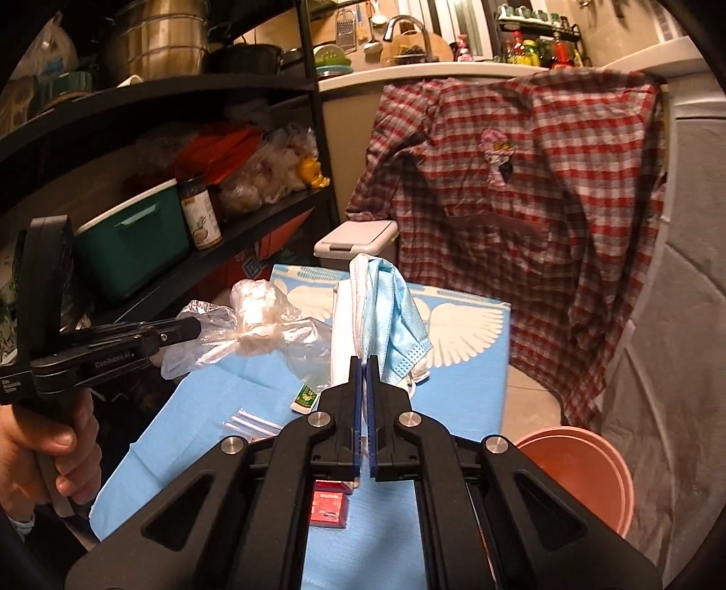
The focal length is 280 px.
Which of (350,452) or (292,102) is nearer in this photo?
(350,452)

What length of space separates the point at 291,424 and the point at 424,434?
0.039 meters

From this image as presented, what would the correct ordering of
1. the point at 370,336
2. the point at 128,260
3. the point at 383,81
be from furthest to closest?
the point at 383,81
the point at 128,260
the point at 370,336

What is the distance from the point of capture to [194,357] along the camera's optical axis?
199mm

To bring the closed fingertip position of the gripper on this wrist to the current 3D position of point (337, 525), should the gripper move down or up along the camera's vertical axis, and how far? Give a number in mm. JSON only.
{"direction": "down", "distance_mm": 175}

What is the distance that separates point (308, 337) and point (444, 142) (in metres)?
0.652

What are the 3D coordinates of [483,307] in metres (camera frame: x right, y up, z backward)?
(0.219, -0.018, -0.475)

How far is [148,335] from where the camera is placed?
0.149 m

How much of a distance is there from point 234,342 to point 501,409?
309mm

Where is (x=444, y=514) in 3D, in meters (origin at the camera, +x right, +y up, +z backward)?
(0.017, -0.045, -0.043)

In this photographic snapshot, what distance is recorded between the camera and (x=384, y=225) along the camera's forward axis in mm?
824

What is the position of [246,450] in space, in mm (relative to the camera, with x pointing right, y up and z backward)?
(-32, -42, -63)

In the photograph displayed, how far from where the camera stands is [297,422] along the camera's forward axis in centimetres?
7.6

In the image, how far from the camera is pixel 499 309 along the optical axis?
0.467 metres

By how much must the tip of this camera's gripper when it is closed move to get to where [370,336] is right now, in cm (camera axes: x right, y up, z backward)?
(0.3, 1.7, -0.9)

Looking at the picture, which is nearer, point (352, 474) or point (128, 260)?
point (352, 474)

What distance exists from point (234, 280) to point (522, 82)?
2.699 ft

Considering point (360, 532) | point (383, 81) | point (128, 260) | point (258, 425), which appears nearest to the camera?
point (360, 532)

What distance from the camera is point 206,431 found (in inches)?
12.35

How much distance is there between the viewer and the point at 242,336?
20.7 cm

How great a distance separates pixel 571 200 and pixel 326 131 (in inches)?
28.88

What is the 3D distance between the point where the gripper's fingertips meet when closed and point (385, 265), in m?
0.070

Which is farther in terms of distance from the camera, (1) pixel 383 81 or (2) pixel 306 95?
(2) pixel 306 95

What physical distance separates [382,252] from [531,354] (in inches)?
20.43

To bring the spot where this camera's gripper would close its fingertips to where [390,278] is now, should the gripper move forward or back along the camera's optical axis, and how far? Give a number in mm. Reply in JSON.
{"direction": "forward", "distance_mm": 34}

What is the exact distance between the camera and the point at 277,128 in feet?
2.658

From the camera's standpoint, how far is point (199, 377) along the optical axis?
39.8 centimetres
